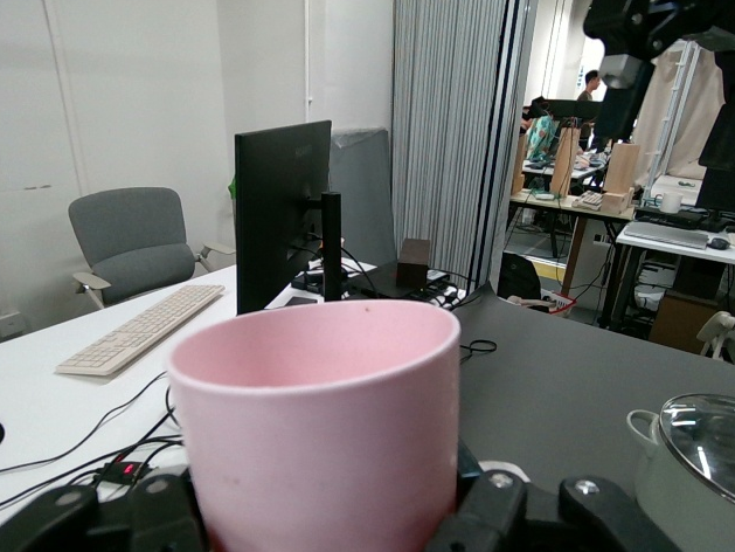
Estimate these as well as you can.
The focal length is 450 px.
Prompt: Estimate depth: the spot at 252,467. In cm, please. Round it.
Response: about 9 cm

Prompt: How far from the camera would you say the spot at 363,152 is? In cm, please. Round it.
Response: about 244 cm

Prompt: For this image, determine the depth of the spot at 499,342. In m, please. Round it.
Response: about 1.05 m

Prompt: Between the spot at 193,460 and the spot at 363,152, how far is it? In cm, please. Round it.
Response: about 244 cm

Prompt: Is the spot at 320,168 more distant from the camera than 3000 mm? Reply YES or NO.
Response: NO

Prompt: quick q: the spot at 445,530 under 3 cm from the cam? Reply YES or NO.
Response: NO

